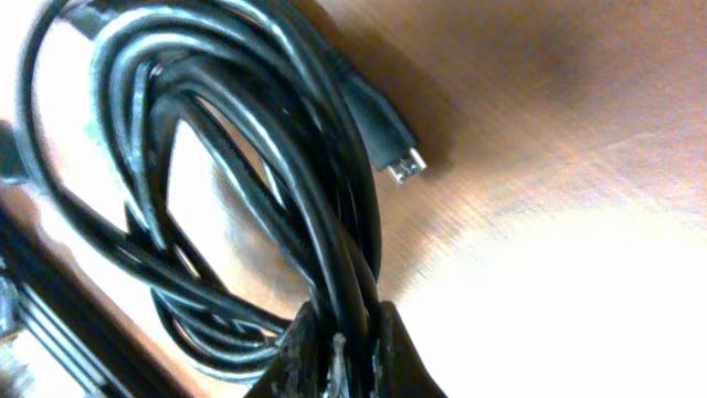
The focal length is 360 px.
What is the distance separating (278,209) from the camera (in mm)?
84

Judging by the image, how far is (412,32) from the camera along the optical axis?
100 millimetres

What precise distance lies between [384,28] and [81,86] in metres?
0.156

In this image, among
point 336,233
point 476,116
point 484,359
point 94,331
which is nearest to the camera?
point 336,233

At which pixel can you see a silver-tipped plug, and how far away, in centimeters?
(400, 161), 10.9 centimeters

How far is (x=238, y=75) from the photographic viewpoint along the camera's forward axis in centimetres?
8.4

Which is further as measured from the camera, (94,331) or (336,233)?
(94,331)

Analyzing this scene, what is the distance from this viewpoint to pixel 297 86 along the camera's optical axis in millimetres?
83

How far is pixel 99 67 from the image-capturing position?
0.101 m

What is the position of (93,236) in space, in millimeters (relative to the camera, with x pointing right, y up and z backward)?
(-89, -13, -123)

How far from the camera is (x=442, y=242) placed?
117 millimetres

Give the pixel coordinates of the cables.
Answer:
(277, 187)

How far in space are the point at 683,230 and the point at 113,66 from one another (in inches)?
6.16

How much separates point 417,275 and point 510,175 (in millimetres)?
47

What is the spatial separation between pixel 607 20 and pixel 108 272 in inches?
10.39

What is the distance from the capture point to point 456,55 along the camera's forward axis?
9.7 centimetres

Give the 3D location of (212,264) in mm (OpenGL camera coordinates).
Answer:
(-66, -32, -171)

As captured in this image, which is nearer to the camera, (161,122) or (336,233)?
(336,233)

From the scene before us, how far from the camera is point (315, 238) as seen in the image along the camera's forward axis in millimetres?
78
